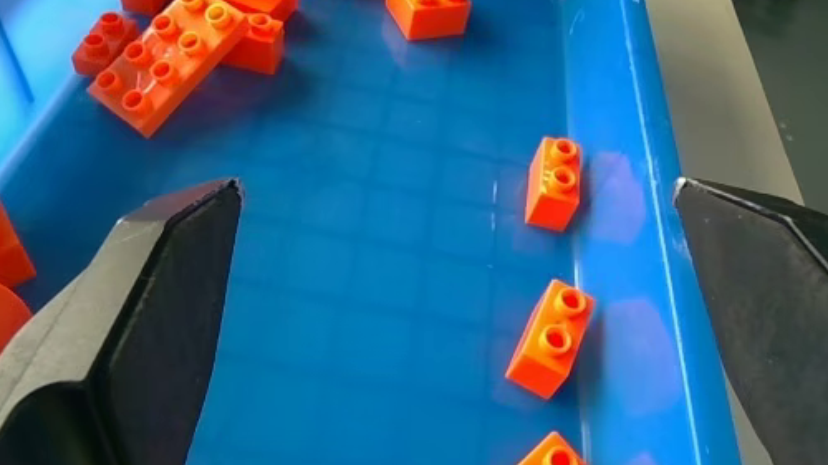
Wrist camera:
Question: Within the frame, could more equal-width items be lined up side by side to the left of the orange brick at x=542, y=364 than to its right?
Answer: Yes

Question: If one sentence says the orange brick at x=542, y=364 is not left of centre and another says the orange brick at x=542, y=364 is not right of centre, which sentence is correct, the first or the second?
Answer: The first

